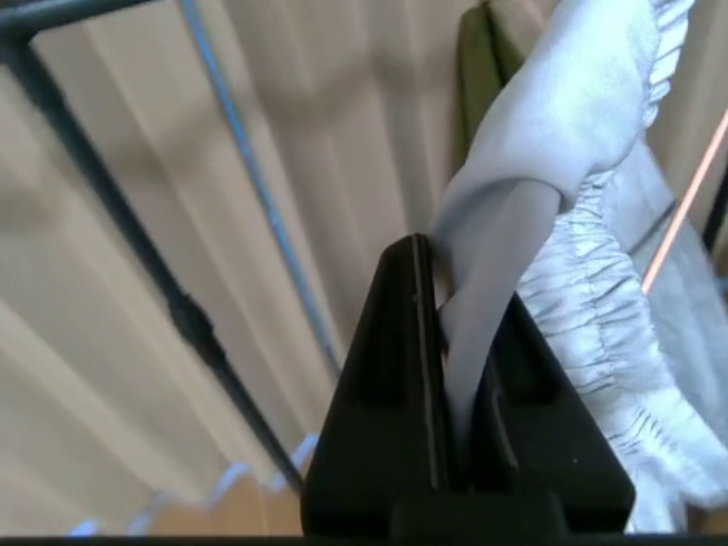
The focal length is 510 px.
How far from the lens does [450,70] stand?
2.058 ft

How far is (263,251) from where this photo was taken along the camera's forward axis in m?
0.723

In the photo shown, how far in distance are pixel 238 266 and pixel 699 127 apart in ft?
2.653

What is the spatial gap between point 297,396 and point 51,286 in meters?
0.464

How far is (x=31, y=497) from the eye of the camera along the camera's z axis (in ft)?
3.345

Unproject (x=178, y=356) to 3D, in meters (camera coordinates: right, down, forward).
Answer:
(-0.333, 0.150, 0.920)

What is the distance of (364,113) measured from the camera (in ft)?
2.059

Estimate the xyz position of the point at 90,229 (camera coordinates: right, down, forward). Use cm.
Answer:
(-36.3, -5.8, 68.5)

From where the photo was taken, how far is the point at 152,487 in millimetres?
1121

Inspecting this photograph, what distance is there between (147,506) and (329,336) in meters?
0.669

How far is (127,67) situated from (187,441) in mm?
763

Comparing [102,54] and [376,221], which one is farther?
[376,221]

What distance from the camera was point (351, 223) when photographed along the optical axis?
75.4cm

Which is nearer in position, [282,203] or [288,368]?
[282,203]

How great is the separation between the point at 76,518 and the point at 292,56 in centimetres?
109.8

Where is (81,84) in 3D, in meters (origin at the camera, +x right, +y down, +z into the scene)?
(-0.298, -0.200, 0.545)

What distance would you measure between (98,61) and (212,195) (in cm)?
18.6

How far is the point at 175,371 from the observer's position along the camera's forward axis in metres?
0.925

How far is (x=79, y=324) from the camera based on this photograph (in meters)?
0.773

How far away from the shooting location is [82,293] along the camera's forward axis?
75.2 cm
